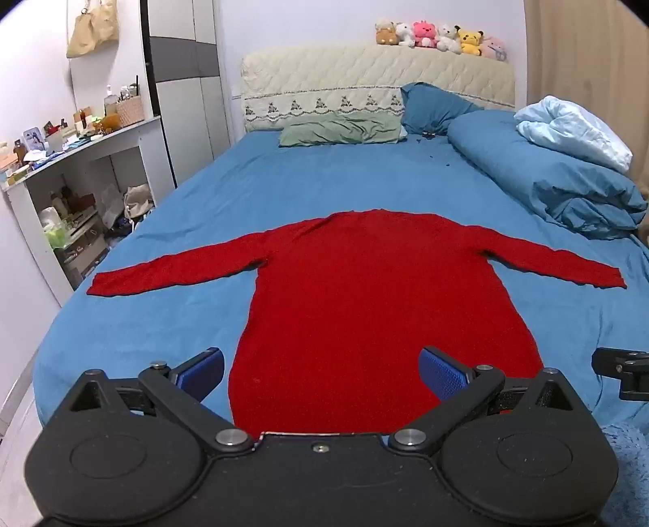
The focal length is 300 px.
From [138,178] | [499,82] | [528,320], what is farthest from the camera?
[499,82]

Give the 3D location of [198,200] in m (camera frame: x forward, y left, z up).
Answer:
(0.882, 0.400, 0.267)

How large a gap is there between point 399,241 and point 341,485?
1.916 ft

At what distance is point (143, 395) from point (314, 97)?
6.392ft

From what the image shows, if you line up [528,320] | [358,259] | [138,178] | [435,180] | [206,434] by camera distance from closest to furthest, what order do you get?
[206,434] < [528,320] < [358,259] < [435,180] < [138,178]

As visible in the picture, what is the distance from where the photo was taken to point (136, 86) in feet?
2.907

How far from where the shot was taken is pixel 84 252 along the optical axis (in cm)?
100.9

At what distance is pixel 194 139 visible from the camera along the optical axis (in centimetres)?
145.1

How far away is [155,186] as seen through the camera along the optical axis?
1.102 metres

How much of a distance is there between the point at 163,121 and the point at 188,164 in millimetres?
338

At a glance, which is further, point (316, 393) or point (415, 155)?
point (415, 155)

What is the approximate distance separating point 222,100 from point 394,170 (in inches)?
59.42

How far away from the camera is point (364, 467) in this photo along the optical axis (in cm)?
5.2

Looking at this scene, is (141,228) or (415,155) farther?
(415,155)

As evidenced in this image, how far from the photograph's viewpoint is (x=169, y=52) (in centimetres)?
100.2

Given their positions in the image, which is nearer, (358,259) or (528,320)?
(528,320)

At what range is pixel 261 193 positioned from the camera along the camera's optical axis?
0.885m

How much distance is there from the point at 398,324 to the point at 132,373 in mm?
403

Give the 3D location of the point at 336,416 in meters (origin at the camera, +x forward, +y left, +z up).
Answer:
(0.312, -0.015, -0.147)

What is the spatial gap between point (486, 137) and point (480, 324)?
87.2cm

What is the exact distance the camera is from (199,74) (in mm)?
1347

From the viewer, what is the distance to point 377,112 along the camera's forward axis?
4.892ft

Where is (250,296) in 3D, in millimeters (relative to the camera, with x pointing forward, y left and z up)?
(503, 124, -22)
